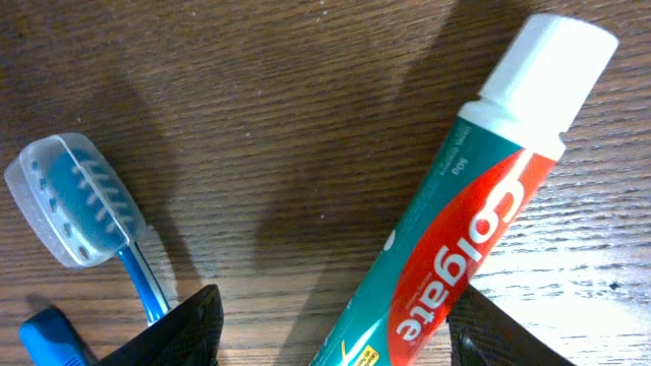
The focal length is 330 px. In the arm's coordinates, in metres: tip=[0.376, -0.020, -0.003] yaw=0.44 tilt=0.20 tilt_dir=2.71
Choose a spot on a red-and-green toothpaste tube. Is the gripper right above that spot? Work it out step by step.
Red-and-green toothpaste tube: pixel (502, 147)
Spot straight below the gripper: (325, 286)
Gap right in the picture ≈ 0.037 m
Gap up in the picture ≈ 0.049 m
Picture right, in the arm's axes = (cos(yaw), sin(yaw)) = (cos(0.44), sin(0.44)) = (0.905, 0.426)
Picture up, in the arm's axes = (-sin(yaw), cos(yaw)) = (-0.426, 0.905)
Move = gap right × picture right + gap up × picture up = 0.037 × (0.905, 0.426) + 0.049 × (-0.426, 0.905) = (0.013, 0.060) m
Target = tip + move = (0.376, -0.020) + (0.013, 0.060) = (0.389, 0.040) m
Distance to move = √(0.013² + 0.060²) = 0.061 m
Lined up (within 0.02 m)? 0.061 ≥ 0.02, so no
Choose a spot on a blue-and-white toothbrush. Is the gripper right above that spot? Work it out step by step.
Blue-and-white toothbrush: pixel (71, 194)
Spot straight below the gripper: (325, 286)
Gap right in the picture ≈ -0.068 m
Gap up in the picture ≈ 0.032 m
Picture right, in the arm's axes = (cos(yaw), sin(yaw)) = (cos(0.44), sin(0.44)) = (0.905, 0.426)
Picture up, in the arm's axes = (-sin(yaw), cos(yaw)) = (-0.426, 0.905)
Move = gap right × picture right + gap up × picture up = -0.068 × (0.905, 0.426) + 0.032 × (-0.426, 0.905) = (-0.075, 0.000) m
Target = tip + move = (0.376, -0.020) + (-0.075, 0.000) = (0.301, -0.020) m
Distance to move = √((-0.075)² + 0.000²) = 0.075 m
Lined up (within 0.02 m)? 0.075 ≥ 0.02, so no
